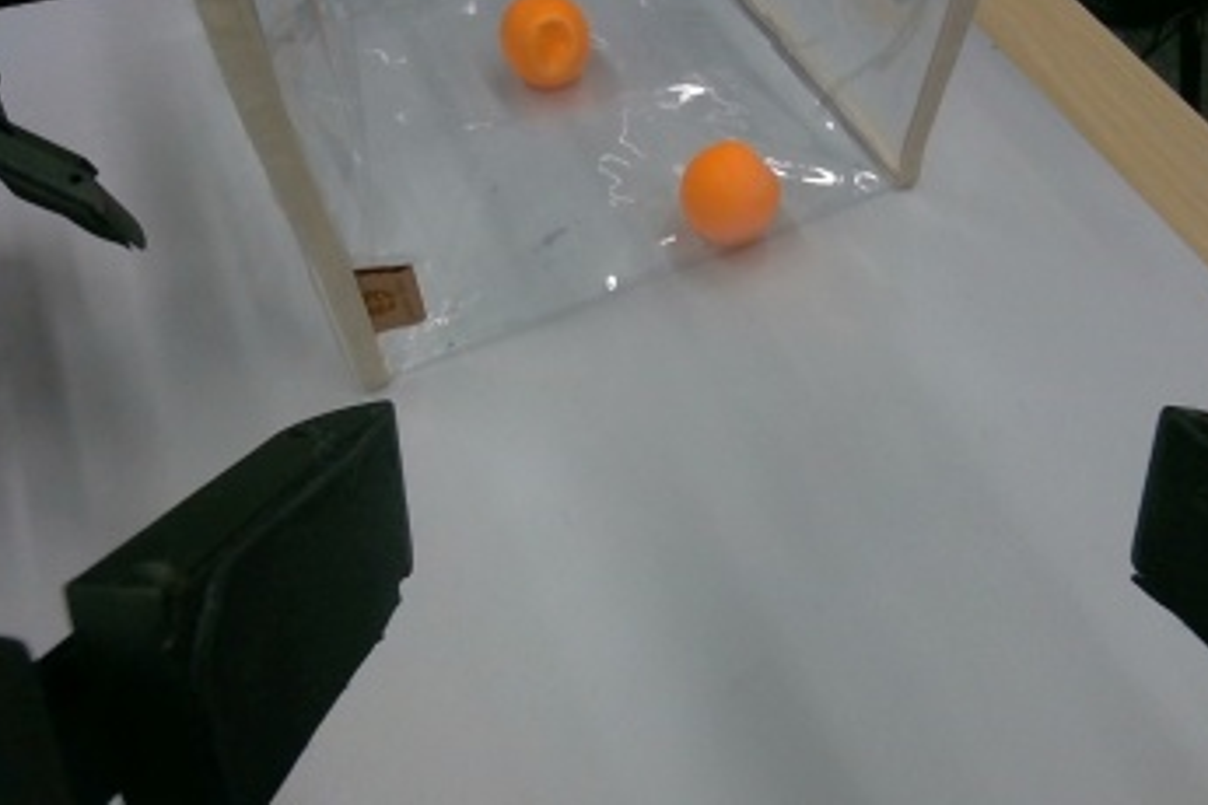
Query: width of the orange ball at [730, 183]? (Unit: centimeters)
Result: approximately 4.0 cm
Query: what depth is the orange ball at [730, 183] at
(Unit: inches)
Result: approximately 11.6 in
